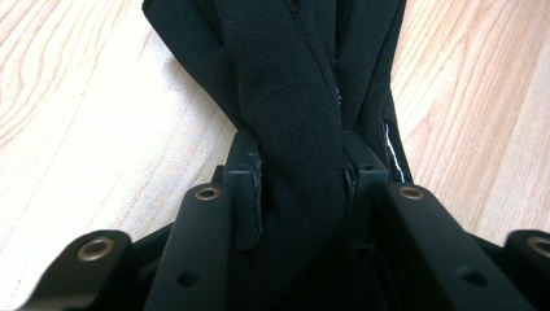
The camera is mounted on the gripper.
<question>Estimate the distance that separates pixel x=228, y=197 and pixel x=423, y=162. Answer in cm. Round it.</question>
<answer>9 centimetres</answer>
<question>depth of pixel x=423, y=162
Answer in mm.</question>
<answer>124 millimetres</answer>
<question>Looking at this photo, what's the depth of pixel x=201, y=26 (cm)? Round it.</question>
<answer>10 centimetres</answer>
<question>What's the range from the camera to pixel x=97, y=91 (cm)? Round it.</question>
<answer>11 centimetres</answer>
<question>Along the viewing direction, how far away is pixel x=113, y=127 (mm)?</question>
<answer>112 millimetres</answer>
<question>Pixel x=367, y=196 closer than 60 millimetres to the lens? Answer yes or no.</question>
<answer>no</answer>
